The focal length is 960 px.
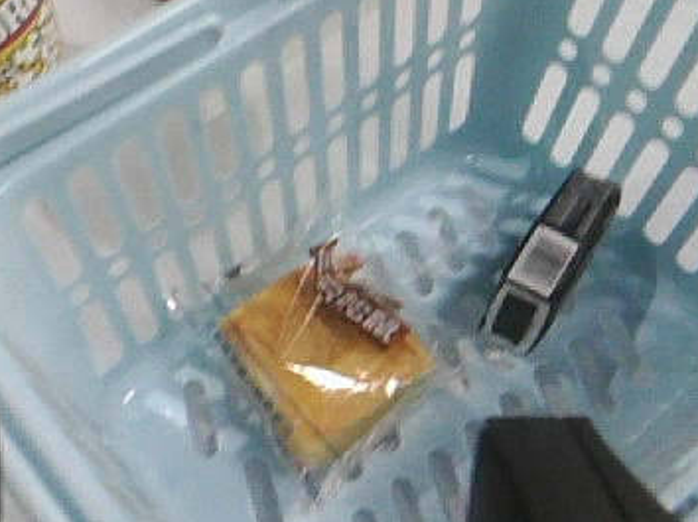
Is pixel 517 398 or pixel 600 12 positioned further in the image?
pixel 517 398

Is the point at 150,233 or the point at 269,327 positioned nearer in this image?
the point at 150,233

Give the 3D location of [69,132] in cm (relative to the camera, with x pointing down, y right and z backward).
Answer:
(-4.3, -9.3, -31.4)

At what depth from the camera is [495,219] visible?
1.623 feet

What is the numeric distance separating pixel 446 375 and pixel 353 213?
0.303ft

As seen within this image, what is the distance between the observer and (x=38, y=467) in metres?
0.24

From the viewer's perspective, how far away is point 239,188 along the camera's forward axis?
40.1 cm

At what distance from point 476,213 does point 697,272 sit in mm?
104

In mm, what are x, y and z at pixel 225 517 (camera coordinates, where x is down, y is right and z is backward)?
(111, -53, -418)

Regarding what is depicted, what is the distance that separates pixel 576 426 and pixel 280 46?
265 mm

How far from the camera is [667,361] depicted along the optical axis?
460 mm

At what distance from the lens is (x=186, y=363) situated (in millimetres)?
452

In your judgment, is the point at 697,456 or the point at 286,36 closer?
the point at 697,456

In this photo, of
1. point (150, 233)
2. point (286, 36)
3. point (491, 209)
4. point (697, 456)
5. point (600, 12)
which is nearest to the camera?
point (697, 456)

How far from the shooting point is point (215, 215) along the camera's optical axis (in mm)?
403

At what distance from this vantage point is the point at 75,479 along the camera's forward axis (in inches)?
9.49

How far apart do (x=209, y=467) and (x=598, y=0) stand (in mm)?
275

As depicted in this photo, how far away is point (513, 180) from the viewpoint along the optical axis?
19.94 inches

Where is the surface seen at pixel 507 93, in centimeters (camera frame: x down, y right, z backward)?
(-8.1, 7.6, -47.8)

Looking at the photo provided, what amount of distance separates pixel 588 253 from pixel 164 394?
202mm

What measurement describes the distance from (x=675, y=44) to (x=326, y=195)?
168 millimetres

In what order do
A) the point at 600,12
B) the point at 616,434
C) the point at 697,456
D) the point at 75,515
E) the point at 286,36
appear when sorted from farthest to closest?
the point at 616,434 → the point at 600,12 → the point at 286,36 → the point at 697,456 → the point at 75,515

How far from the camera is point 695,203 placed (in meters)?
0.43
